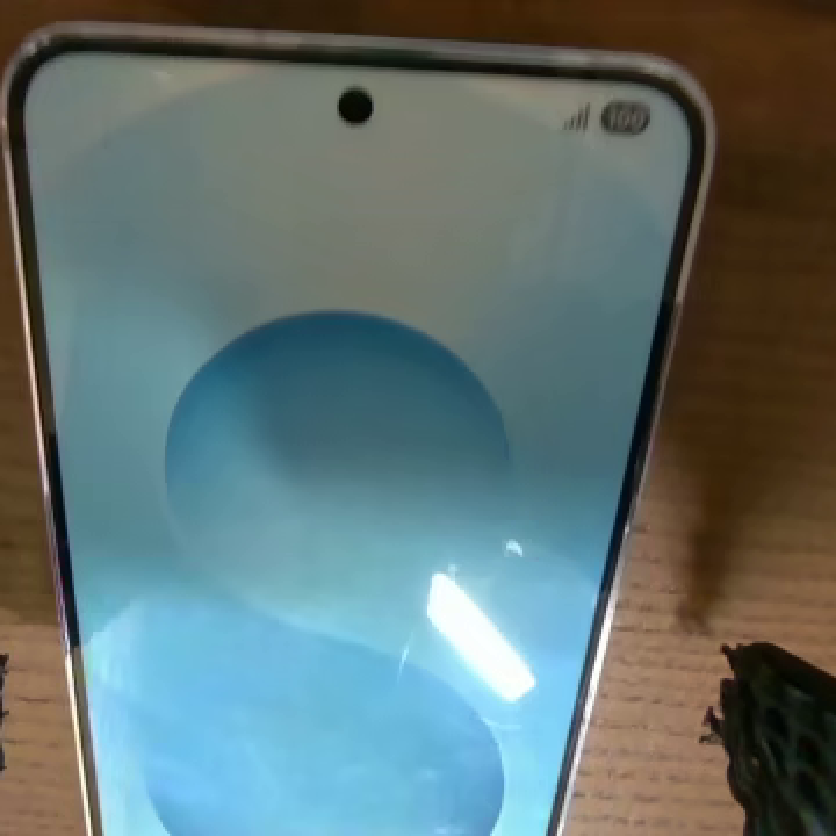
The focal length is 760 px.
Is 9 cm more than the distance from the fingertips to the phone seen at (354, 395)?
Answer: yes
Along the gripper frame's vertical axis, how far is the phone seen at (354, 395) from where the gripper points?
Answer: up 3.7 cm
